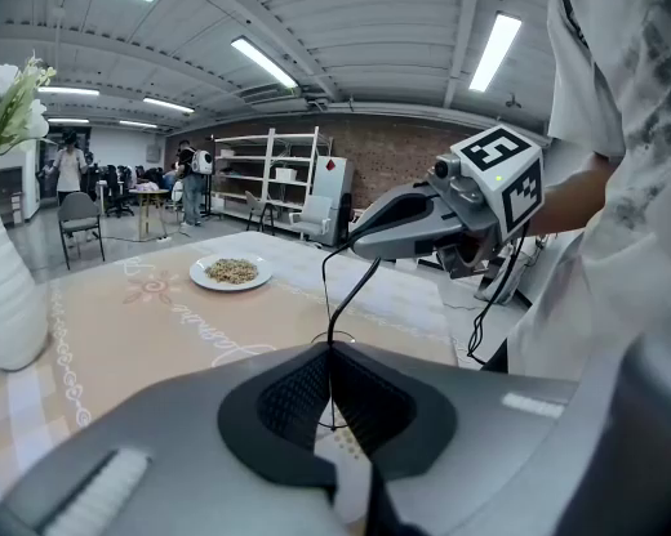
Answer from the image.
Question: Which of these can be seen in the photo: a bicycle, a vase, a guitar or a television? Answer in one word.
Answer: Vase

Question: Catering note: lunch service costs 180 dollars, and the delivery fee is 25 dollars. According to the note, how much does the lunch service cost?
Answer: 180 dollars

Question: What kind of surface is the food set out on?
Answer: It is on a table with a patterned covering that has writing and a flower design.

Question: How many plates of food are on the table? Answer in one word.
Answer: One

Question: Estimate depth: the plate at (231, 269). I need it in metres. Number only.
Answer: 0.3

